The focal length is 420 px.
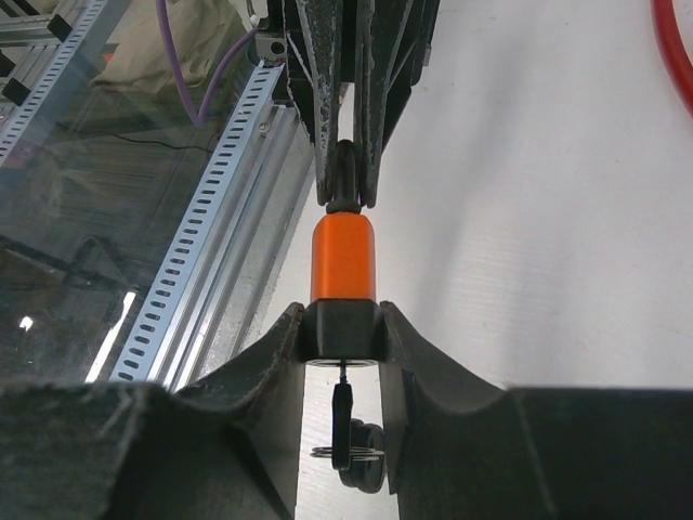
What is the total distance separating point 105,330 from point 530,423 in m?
0.432

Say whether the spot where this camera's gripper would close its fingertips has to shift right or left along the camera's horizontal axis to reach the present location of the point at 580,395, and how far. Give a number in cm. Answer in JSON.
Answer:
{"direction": "right", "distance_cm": 2.1}

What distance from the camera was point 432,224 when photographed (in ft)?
1.085

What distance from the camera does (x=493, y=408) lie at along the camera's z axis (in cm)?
4.0

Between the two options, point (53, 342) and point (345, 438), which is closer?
point (345, 438)

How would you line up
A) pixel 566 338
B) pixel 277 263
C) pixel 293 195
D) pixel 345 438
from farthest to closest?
pixel 293 195
pixel 277 263
pixel 566 338
pixel 345 438

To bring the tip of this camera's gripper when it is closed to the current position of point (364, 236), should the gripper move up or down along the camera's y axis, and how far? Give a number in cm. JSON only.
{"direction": "up", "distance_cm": 2.5}

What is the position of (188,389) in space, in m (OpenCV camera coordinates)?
(-0.029, 0.023, 0.075)

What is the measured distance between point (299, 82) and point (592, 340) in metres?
0.234

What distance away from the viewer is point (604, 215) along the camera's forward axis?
0.295 m

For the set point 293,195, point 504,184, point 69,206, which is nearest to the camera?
point 504,184

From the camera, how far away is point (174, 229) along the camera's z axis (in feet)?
1.371

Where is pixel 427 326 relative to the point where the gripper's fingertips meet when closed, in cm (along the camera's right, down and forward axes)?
(5.8, 2.8, 15.1)

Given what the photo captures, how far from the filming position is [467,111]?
0.364 metres

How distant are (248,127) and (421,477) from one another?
42.9 centimetres

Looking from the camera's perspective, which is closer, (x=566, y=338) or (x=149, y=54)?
(x=566, y=338)

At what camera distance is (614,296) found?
0.272 metres

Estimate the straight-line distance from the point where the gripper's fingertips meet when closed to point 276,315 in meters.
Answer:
0.198

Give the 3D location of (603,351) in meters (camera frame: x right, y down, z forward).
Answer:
(0.160, 0.055, 0.262)

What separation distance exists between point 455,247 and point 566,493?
0.973 ft

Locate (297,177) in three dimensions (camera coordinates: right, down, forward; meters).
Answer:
(-0.048, -0.080, 0.394)

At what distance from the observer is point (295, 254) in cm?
35.7

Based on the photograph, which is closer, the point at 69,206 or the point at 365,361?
the point at 365,361

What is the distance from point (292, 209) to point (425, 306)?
0.151 metres

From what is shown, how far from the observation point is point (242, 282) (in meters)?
0.365

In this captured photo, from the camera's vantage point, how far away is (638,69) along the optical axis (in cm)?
33.2

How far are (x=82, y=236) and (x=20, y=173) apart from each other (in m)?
0.183
